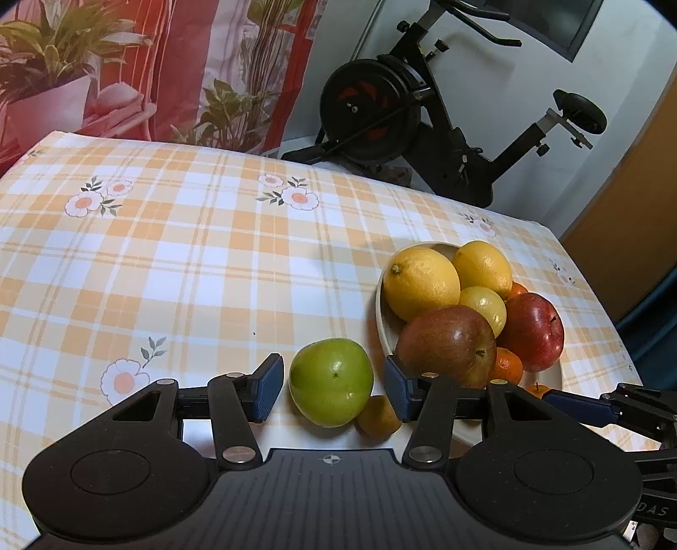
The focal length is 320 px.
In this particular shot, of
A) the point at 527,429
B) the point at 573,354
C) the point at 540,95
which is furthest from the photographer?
the point at 540,95

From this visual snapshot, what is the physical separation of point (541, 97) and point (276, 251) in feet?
4.394

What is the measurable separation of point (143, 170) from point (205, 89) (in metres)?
0.396

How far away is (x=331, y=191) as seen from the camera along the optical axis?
333mm

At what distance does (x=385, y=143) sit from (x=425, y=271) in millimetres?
1149

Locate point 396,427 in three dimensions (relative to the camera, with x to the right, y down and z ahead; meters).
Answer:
(0.036, 0.079, 0.163)

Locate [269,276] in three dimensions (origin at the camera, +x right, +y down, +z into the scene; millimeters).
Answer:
(-45, -7, 228)

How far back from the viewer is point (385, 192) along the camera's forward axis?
1.219 ft

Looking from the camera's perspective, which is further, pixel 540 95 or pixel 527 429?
pixel 540 95

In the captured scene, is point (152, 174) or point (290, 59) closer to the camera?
point (152, 174)

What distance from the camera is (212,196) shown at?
0.267 metres

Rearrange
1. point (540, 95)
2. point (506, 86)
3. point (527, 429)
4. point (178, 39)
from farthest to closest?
point (506, 86) > point (540, 95) > point (178, 39) > point (527, 429)

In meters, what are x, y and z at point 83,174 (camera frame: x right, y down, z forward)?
(-0.250, -0.114, 0.230)

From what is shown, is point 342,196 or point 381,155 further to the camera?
point 381,155

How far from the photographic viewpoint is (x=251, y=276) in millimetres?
223

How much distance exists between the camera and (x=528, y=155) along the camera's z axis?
106.5 cm

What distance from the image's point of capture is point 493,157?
116.4cm

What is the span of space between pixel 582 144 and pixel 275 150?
106.5 centimetres

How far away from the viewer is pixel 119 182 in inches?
9.43

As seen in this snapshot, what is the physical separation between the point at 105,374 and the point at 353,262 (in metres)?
0.205

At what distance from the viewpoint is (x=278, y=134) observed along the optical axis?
2.921 feet

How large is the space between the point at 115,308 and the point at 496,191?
4.774ft

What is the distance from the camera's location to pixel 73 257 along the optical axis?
0.581 feet
